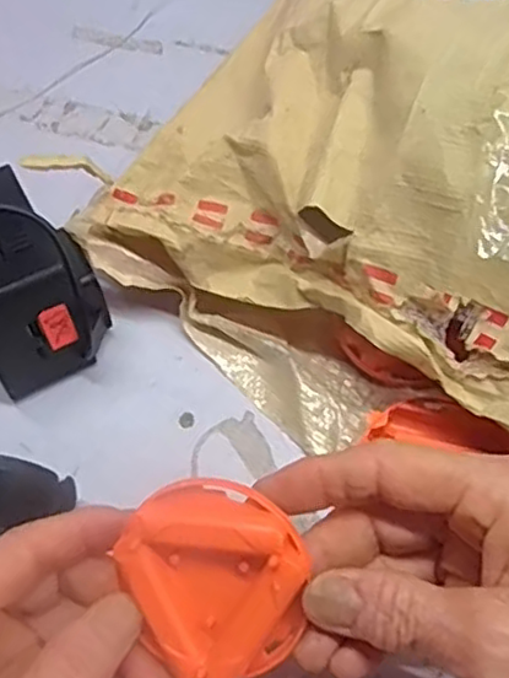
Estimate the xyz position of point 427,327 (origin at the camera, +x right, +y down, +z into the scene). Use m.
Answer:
(0.066, -0.005, 0.289)

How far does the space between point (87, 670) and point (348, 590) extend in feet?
0.275

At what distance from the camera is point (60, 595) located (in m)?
0.259

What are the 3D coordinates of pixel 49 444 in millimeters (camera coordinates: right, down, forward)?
(-93, 47, 333)

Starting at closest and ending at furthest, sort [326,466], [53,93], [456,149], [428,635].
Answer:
[428,635] < [326,466] < [456,149] < [53,93]

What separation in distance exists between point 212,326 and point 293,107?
0.347 feet

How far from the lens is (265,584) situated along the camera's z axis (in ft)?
0.753

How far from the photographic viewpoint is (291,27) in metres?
0.337

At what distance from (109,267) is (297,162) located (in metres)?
0.098

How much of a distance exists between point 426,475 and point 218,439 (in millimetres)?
128

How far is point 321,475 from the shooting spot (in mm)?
233

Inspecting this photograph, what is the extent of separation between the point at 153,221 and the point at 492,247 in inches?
5.75

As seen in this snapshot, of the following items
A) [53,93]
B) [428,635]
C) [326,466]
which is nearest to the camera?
[428,635]

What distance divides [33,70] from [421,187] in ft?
1.015

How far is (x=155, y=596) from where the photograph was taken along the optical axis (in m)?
0.237

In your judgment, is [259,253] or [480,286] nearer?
[480,286]

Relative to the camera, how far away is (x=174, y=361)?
35.1 centimetres

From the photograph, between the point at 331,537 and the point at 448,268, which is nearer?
the point at 331,537

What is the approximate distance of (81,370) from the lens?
1.151ft

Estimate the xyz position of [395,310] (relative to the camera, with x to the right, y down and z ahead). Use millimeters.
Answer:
(55, -11, 292)

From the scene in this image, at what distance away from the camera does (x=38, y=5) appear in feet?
1.694

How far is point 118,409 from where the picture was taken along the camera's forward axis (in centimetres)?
33.8

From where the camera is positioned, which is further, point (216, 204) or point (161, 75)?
point (161, 75)
